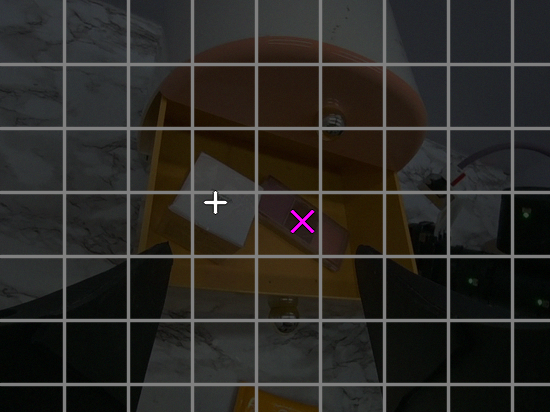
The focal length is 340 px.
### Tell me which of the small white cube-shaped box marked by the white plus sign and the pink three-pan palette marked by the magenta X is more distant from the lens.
The pink three-pan palette sits farther back.

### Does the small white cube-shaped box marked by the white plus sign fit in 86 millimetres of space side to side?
yes

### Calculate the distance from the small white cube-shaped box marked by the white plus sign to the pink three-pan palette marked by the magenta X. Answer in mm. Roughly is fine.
About 108 millimetres.

